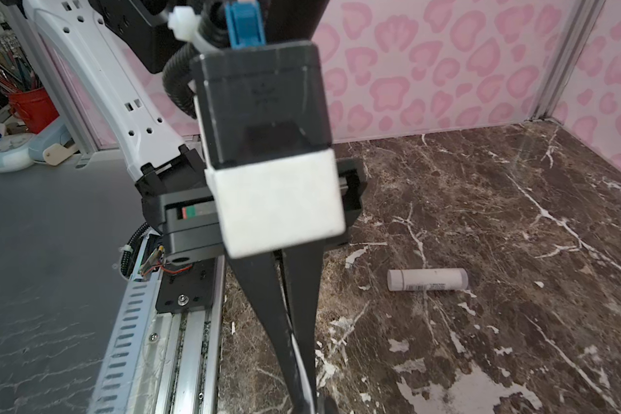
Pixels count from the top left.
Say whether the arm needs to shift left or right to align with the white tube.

Right, I think.

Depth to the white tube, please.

Maybe 41.4 centimetres.

